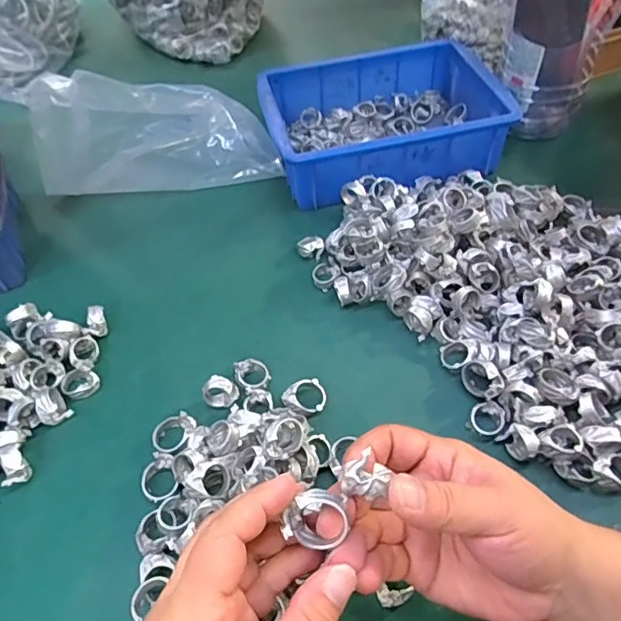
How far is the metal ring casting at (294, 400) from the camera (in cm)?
40.2
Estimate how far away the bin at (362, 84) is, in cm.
58.4
